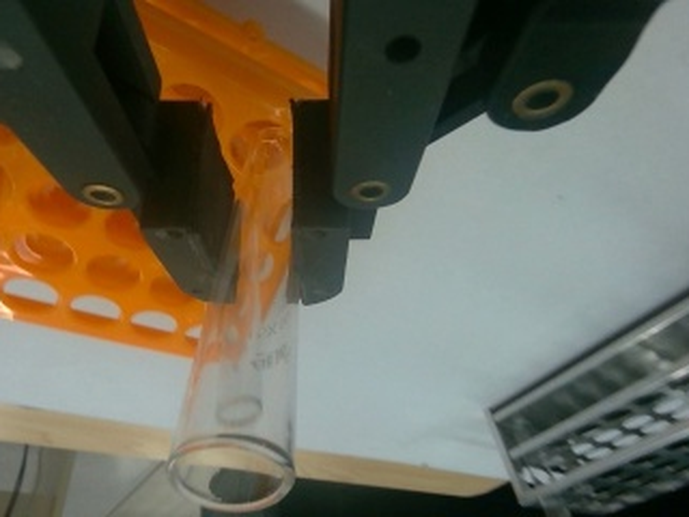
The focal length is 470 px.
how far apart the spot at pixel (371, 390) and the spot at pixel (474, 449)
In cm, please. 17.3 centimeters
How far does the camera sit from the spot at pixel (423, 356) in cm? 32.1 centimeters
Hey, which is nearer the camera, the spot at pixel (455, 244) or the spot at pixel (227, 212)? The spot at pixel (227, 212)
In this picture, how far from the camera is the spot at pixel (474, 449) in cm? 45.3 centimeters
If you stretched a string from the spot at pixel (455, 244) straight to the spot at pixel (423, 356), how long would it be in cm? 10.3 centimeters
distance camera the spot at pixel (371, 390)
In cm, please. 34.3 centimeters
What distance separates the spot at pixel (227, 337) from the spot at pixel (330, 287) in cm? 2.8 centimeters
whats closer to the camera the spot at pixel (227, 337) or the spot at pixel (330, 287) The spot at pixel (227, 337)
